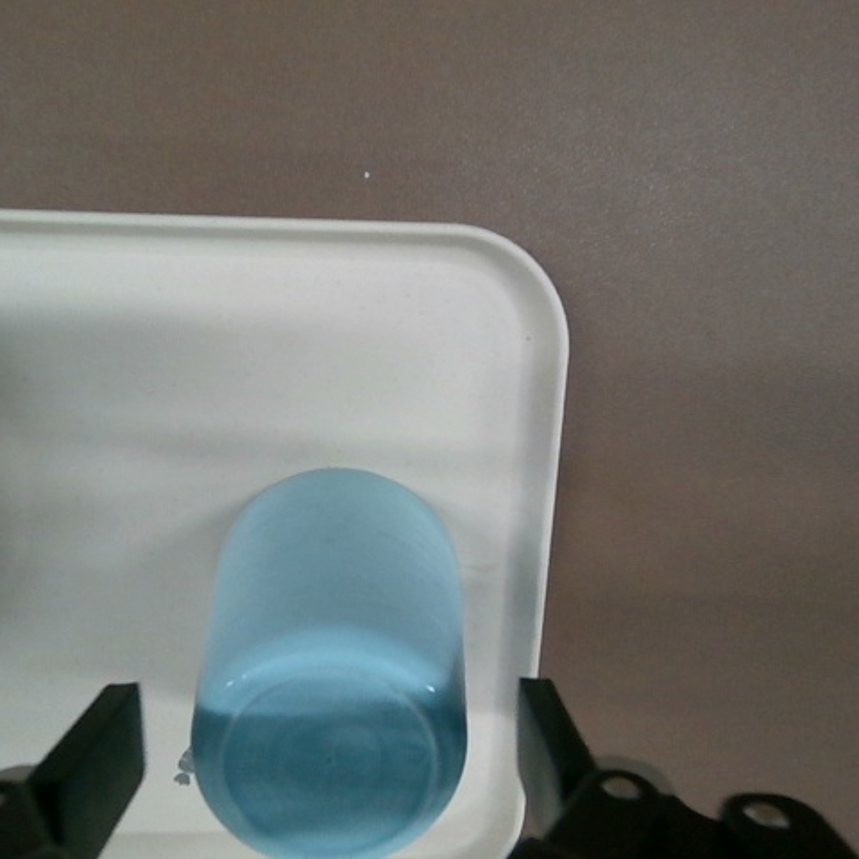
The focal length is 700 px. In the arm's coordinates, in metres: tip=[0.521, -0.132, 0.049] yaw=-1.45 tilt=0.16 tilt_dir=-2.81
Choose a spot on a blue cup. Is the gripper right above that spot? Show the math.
Blue cup: pixel (333, 666)
Going straight down, the gripper lands at: (332, 699)
Offset right in the picture: about 0.002 m
Offset up in the picture: about 0.027 m
Picture right, in the arm's axes = (cos(yaw), sin(yaw)) = (cos(-1.45), sin(-1.45)) = (0.121, -0.993)
Picture up, in the arm's axes = (-sin(yaw), cos(yaw)) = (0.993, 0.121)
Move = offset right * picture right + offset up * picture up = 0.002 * (0.121, -0.993) + 0.027 * (0.993, 0.121) = (0.027, 0.001) m
New position = tip + move = (0.521, -0.132) + (0.027, 0.001) = (0.548, -0.131) m
Distance to move = sqrt(0.027^2 + 0.001^2) = 0.027 m
Lined up (within 0.02 m)? 0.027 >= 0.02, so no
